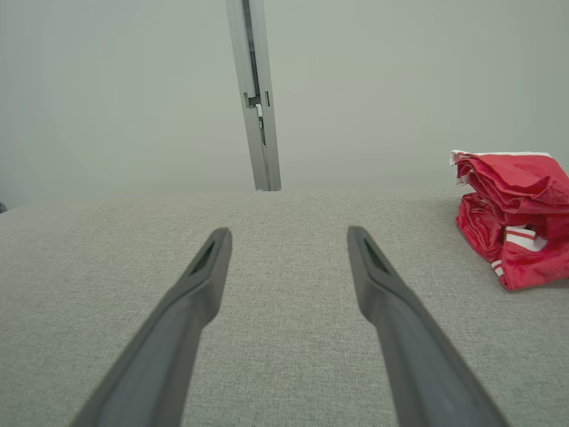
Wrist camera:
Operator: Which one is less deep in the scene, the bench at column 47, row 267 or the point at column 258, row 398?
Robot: the point at column 258, row 398
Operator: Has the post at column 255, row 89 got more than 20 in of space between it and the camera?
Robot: yes
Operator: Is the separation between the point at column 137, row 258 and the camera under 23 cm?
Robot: no
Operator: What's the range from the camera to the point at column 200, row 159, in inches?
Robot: around 32.8 in
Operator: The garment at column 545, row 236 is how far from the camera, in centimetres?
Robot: around 27.3 cm
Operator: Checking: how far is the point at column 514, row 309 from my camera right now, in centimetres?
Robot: around 25.0 cm
